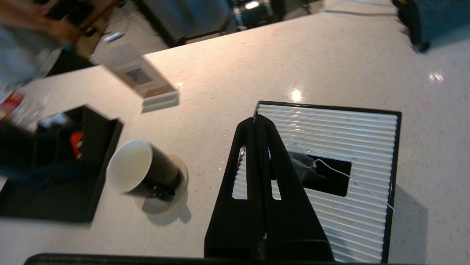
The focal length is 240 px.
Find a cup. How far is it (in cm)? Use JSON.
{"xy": [142, 173], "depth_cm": 37.5}
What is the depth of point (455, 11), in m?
0.340
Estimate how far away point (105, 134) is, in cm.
54.0
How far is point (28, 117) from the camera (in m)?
0.754
